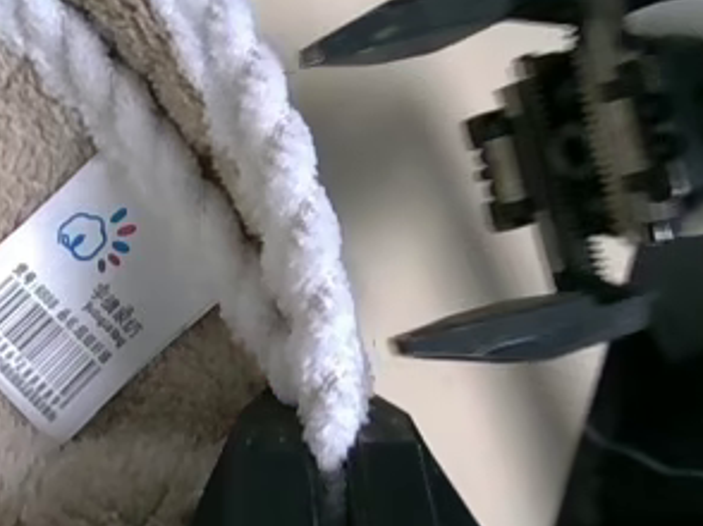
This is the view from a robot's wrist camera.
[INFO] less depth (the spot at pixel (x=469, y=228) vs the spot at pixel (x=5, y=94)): the spot at pixel (x=5, y=94)
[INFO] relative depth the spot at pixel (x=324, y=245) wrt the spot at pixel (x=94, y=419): -2 centimetres
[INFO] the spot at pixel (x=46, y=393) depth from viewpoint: 13 centimetres
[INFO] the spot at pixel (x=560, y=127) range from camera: 30 centimetres
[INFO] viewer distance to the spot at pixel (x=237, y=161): 12 centimetres
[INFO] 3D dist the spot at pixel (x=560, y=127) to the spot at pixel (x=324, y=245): 20 centimetres
